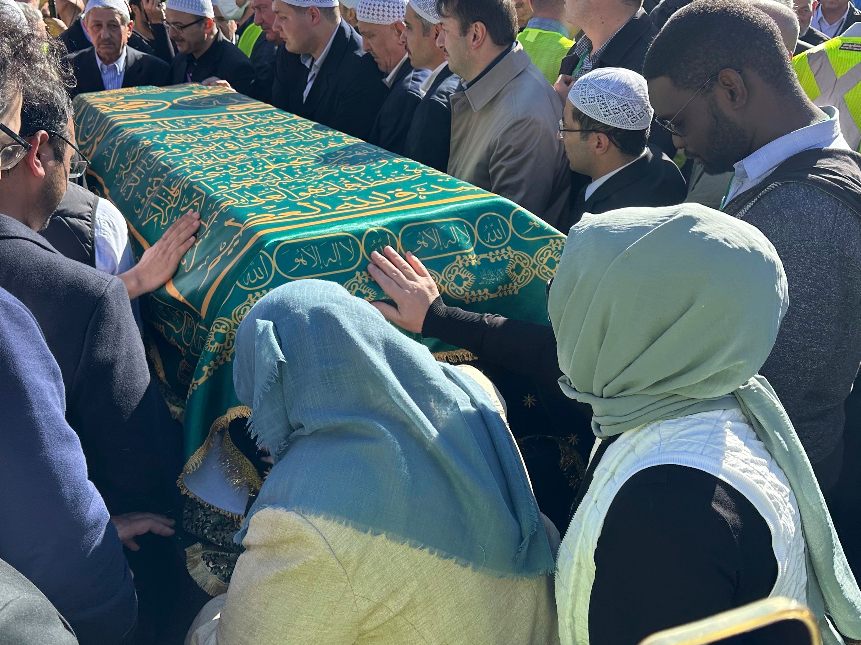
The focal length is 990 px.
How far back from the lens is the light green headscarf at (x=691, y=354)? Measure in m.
1.11m.

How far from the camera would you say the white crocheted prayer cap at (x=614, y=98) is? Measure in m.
1.98m.

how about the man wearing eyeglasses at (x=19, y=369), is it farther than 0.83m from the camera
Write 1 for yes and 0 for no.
1

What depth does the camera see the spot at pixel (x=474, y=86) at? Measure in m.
2.42m.

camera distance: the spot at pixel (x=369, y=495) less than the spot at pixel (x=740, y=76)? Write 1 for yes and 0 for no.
1

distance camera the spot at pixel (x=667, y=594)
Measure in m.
1.04m.

